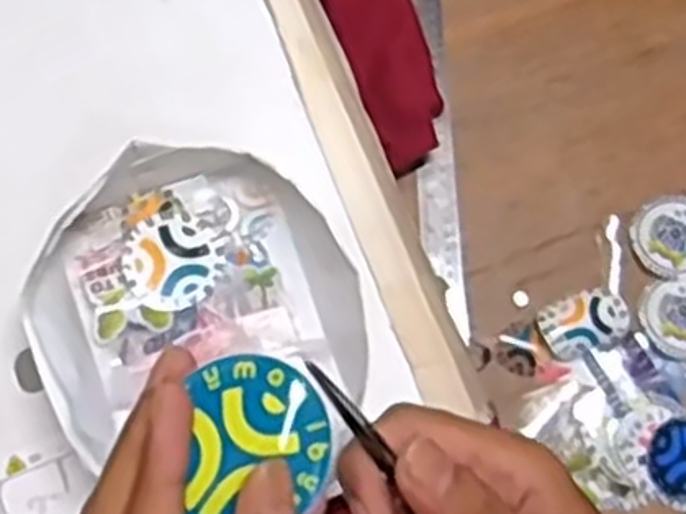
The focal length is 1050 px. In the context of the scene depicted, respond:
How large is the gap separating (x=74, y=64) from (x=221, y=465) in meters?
0.36

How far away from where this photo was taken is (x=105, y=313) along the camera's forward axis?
0.57 m

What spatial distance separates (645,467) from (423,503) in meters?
0.44

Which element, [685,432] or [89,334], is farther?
[685,432]

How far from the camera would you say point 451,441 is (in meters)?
0.36

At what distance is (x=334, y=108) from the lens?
61.8 cm

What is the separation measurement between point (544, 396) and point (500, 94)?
226 millimetres

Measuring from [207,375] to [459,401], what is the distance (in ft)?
0.93

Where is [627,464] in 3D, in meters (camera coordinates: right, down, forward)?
(0.194, 0.138, 0.736)

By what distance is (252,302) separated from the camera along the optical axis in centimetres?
58.1

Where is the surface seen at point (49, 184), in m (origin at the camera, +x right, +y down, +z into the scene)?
(-0.166, -0.042, 0.600)

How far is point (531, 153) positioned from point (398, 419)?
1.513ft

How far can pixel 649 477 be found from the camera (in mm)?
735

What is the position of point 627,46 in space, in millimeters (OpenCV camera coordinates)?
(223, -164, 804)

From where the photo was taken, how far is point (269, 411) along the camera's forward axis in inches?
13.15

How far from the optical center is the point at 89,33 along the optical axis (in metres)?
0.62

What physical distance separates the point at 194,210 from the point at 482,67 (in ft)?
1.00

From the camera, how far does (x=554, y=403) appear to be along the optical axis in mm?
741

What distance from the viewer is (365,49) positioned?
0.77 meters
